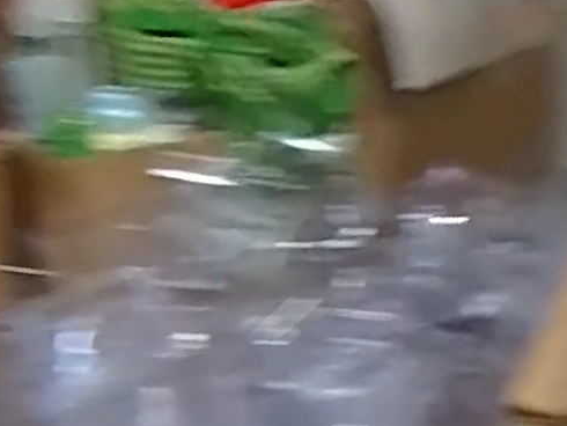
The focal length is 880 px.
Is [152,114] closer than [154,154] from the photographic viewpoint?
No

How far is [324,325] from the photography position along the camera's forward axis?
1.978ft

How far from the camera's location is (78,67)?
2.405 feet

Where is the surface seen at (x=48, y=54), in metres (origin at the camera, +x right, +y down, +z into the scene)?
(-0.175, -0.118, 0.711)

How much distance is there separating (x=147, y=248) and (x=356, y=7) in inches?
12.14

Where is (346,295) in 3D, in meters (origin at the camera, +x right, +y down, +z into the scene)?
(0.044, 0.058, 0.611)

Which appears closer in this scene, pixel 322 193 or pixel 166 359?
pixel 166 359

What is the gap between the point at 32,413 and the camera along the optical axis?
23.09 inches

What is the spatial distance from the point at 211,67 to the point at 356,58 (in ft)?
0.402

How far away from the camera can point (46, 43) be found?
2.316ft

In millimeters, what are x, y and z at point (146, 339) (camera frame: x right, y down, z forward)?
(-89, 84, 598)

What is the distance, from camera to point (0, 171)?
0.662 meters

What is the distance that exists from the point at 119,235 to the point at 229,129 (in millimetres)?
148

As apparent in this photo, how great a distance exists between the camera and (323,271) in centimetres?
63.6

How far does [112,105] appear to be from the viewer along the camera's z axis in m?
0.758

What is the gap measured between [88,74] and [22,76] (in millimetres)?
51

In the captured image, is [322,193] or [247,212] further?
[322,193]

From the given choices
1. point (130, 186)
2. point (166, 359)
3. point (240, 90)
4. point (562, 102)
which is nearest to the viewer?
point (166, 359)

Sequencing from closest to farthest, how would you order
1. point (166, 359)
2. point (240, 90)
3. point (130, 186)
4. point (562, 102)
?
point (166, 359), point (130, 186), point (240, 90), point (562, 102)

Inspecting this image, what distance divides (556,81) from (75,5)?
0.588m

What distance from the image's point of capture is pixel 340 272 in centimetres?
63.5

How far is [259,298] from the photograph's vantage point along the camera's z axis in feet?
2.072

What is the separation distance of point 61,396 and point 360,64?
0.348 m
